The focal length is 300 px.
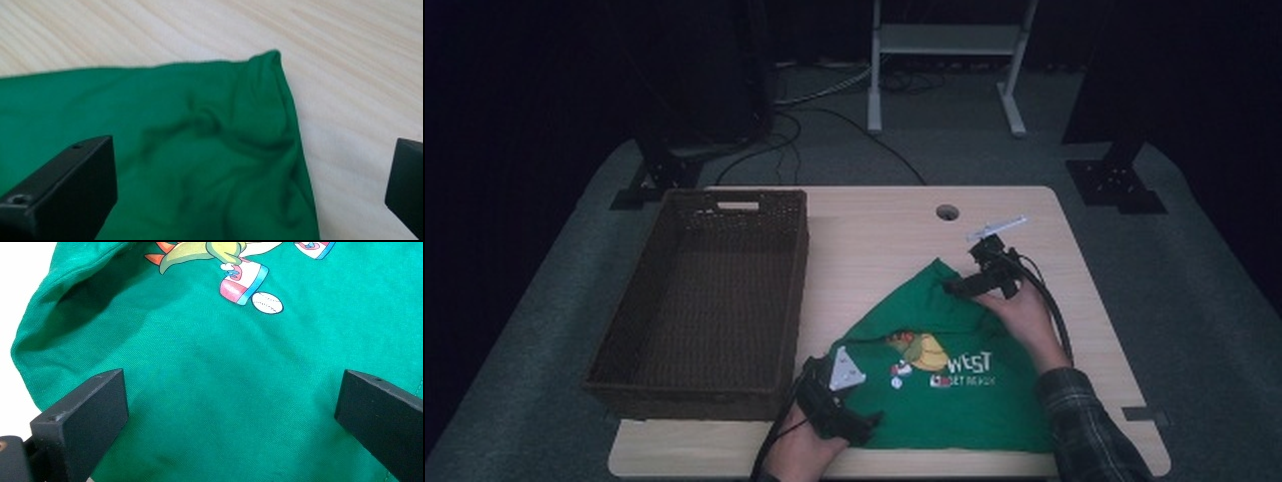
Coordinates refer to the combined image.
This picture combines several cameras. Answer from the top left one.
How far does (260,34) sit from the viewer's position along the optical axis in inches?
7.31

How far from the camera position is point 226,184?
0.488 ft

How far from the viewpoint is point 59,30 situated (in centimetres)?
19.8

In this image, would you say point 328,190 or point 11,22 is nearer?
point 328,190

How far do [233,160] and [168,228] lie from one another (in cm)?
4.7

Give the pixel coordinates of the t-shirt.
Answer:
[192, 140]

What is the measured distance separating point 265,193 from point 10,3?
8.44 inches

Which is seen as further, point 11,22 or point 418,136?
point 11,22

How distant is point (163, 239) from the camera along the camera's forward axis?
0.14 m

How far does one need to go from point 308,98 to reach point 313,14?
0.06 m

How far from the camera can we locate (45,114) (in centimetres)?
17.3

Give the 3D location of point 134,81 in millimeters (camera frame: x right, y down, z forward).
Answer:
(-46, -23, 178)

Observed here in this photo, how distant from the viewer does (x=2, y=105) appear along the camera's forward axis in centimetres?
17.7

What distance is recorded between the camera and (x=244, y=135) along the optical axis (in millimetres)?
159

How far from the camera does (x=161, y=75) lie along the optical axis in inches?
7.01

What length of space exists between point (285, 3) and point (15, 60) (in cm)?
17.7

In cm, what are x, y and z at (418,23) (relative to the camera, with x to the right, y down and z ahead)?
(13.0, -6.0, 18.1)

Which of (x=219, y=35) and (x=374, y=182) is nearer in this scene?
(x=374, y=182)
